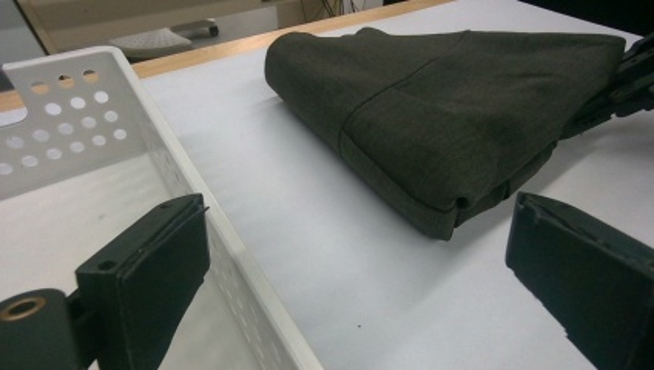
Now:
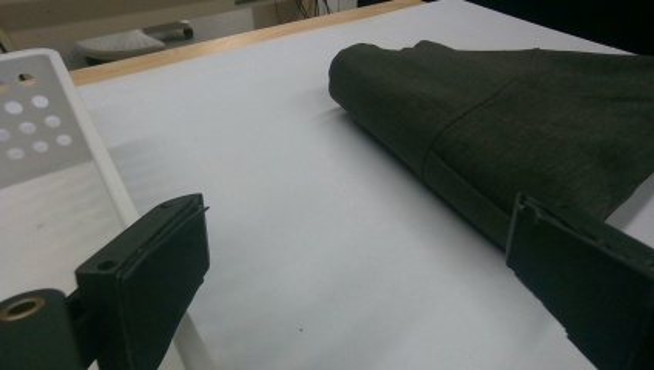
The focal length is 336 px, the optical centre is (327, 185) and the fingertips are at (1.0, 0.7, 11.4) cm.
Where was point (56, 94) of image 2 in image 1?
[116, 90]
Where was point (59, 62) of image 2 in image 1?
[123, 59]
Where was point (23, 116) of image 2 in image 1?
[86, 111]
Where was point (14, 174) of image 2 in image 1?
[76, 167]
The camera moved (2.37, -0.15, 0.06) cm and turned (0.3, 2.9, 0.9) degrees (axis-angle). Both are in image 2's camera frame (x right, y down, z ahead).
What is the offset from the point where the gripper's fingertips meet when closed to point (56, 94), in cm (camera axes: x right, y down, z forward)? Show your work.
In image 1: (116, 90)
Lens distortion: small
Without the rotation = (116, 90) rotated by (-0.3, -2.9, -0.9) degrees = (90, 92)
Shift in x = 90 − 56 = 34 px
Pixels from centre = 90 − 327 = -237 px
Depth = (focal length × move right − pixels from centre × move ahead) ÷ shift = (336 × 2.37 − (-237) × 0.06) ÷ 34 = (796.32 − (-14.22)) ÷ 34 = 810.54 ÷ 34 = 23.8 cm
Right of the camera ≈ -19.4 cm
Down from the camera ≈ -6.5 cm
From the fingertips = (right, down, depth) − fingertips = (-19.4, -6.5, 23.8) − (1.0, 0.7, 11.4) = (-20.4, -7.2, 12.4) cm
Between the fingers? no
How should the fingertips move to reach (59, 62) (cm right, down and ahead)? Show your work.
In image 1: (123, 59)
Lens distortion: small
Without the rotation = (123, 59) rotated by (-0.3, -2.9, -0.9) degrees = (97, 60)
Shift in x = 97 − 59 = 38 px
Pixels from centre = 97 − 327 = -230 px
Depth = (focal length × move right − pixels from centre × move ahead) ÷ shift = (336 × 2.37 − (-230) × 0.06) ÷ 38 = (796.32 − (-13.8)) ÷ 38 = 810.12 ÷ 38 = 21.3 cm
Right of the camera ≈ -17.2 cm
Down from the camera ≈ -7.9 cm
From the fingertips = (right, down, depth) − fingertips = (-17.2, -7.9, 21.3) − (1.0, 0.7, 11.4) = (-18.2, -8.6, 9.9) cm
Between the fingers? no
